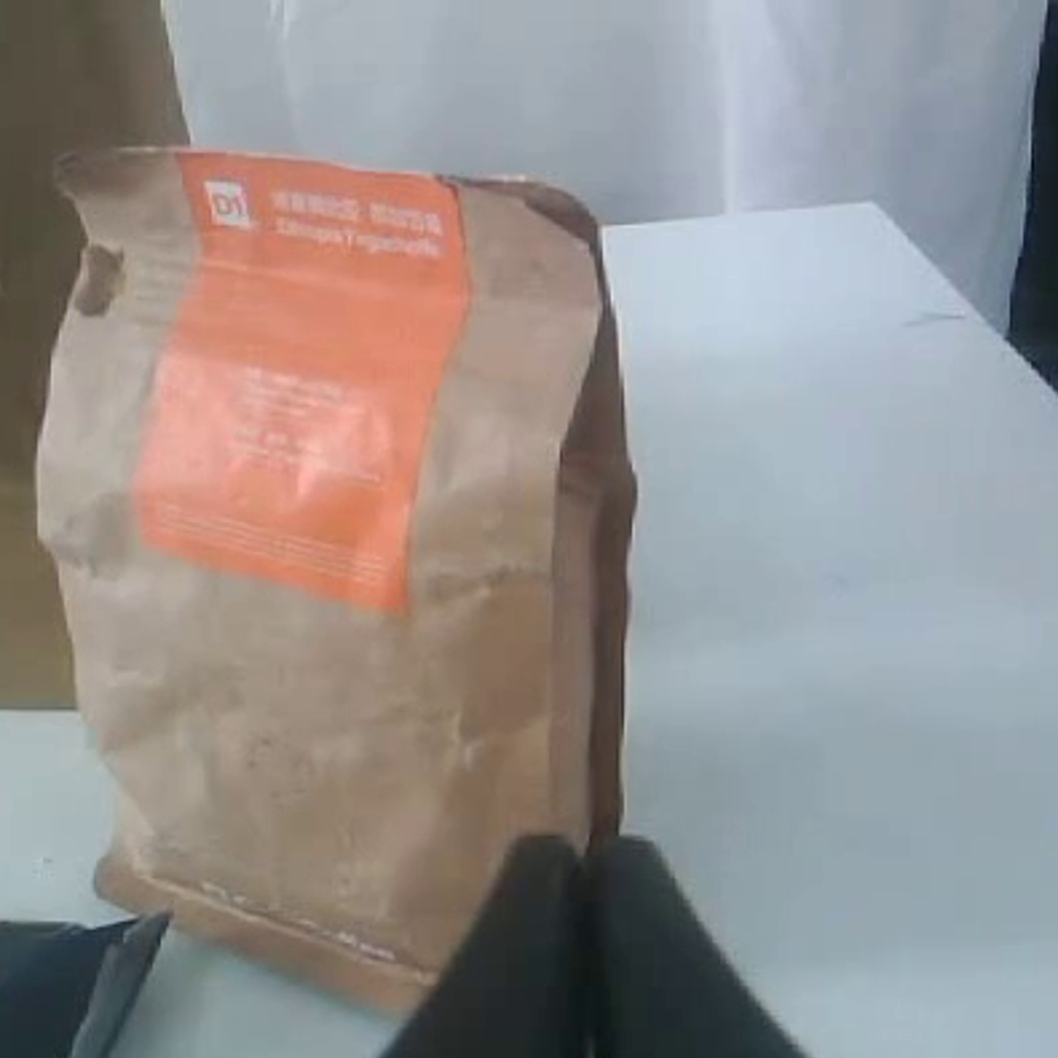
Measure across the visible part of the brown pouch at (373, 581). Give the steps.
Physical span ≈ 13.4 cm
Edges: (60, 568), (625, 593)
Apparent span = √((625 - 60)² + (593 - 568)²) = 566 px
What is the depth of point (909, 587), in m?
0.439
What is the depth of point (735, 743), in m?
0.383
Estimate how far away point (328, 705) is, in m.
0.286
